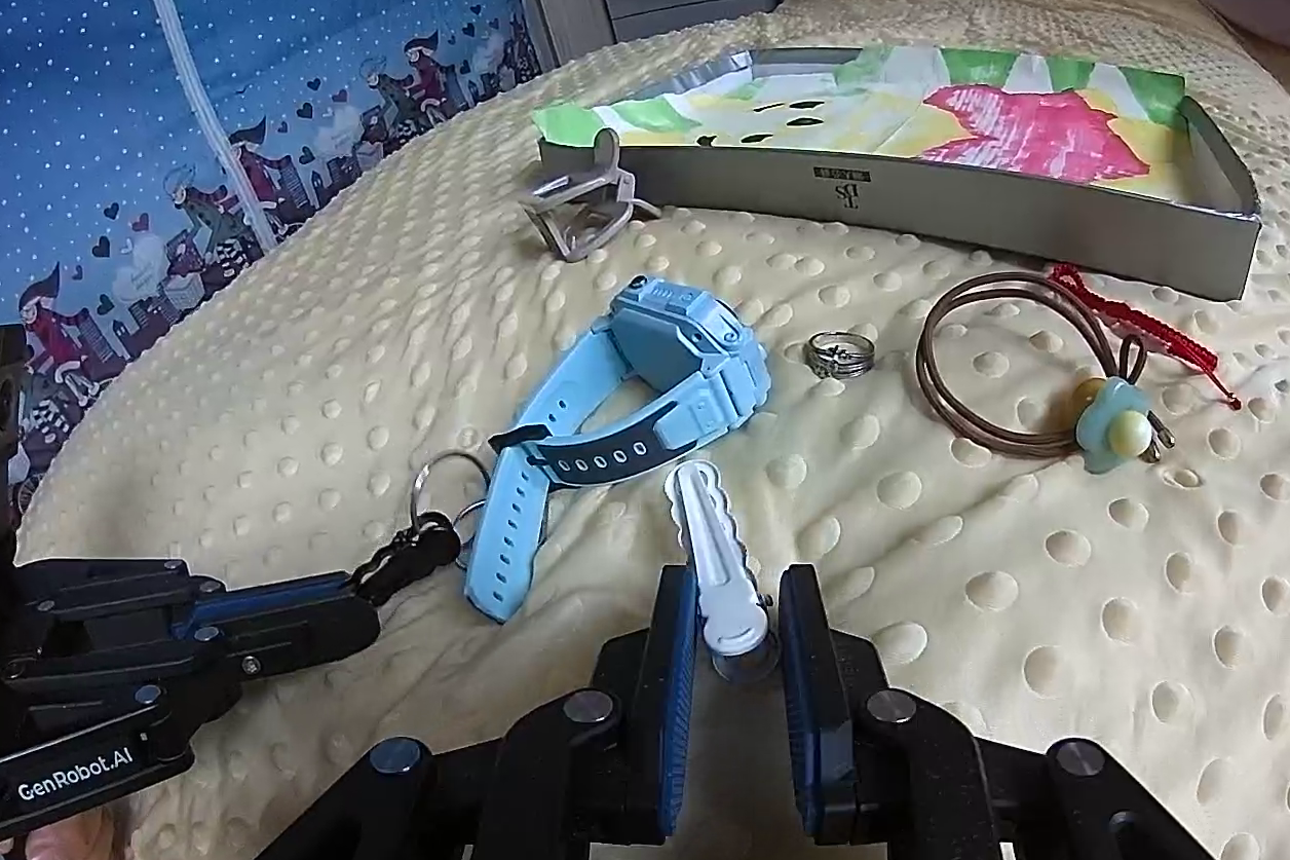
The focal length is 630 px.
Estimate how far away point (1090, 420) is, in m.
0.138
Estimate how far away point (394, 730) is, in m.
0.122
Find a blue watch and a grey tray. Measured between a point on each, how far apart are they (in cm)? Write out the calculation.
Blue watch: pixel (669, 336), depth ≈ 17.0 cm
Grey tray: pixel (1193, 248), depth ≈ 17.0 cm
Difference in the image plane ≈ 18.3 cm
Depth difference = 17.0 - 17.0 = 0.0 cm
Distance = sqrt(difference in the image plane^2 + depth difference^2) = sqrt(18.3^2 + 0.0^2) = 18.3 cm
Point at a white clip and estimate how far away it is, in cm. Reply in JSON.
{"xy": [736, 623], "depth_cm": 11.3}
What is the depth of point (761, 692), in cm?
11.1
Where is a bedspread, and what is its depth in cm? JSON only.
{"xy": [1073, 613], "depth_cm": 10.9}
